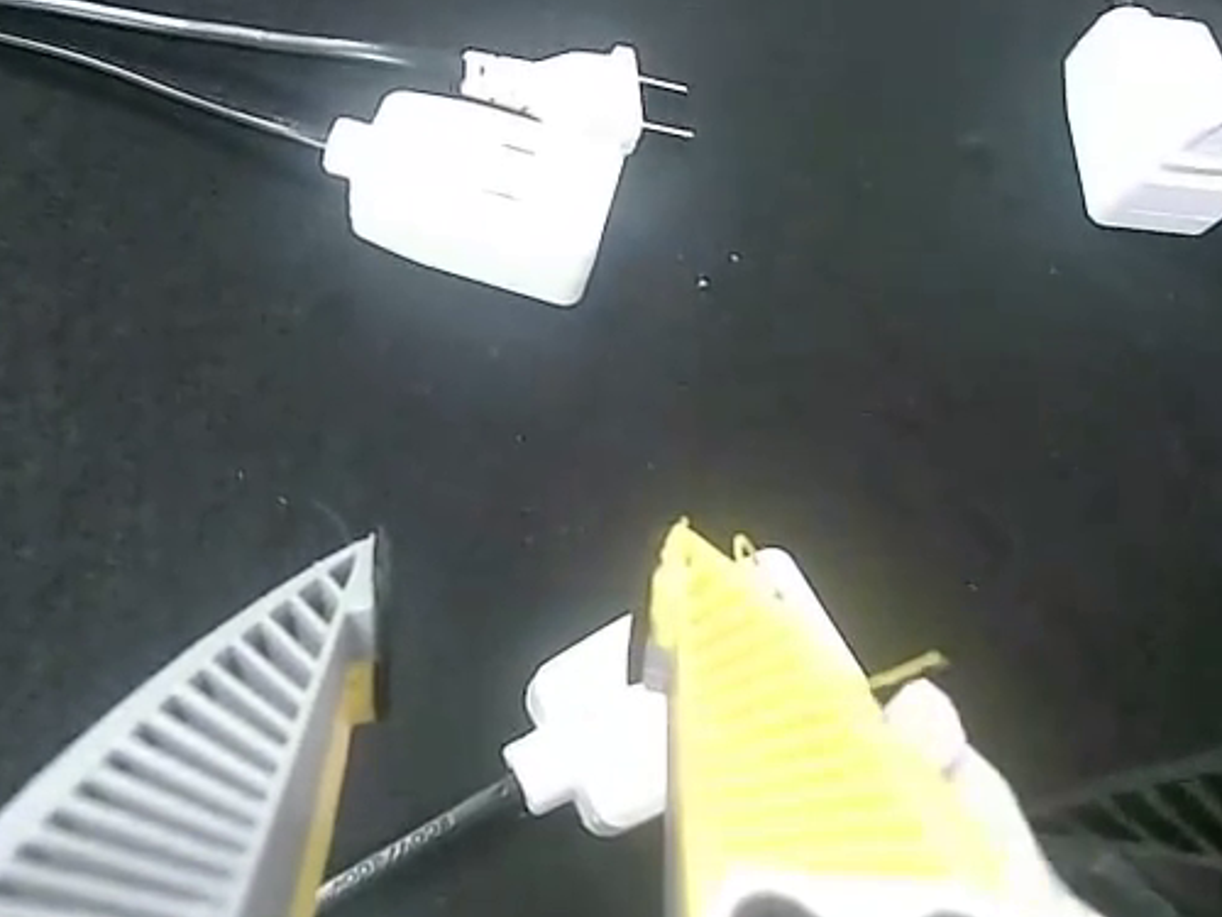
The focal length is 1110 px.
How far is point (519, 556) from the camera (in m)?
0.20
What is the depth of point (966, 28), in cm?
26.9
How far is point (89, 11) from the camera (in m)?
0.24
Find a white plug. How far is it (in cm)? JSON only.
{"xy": [1179, 125], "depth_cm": 22.6}
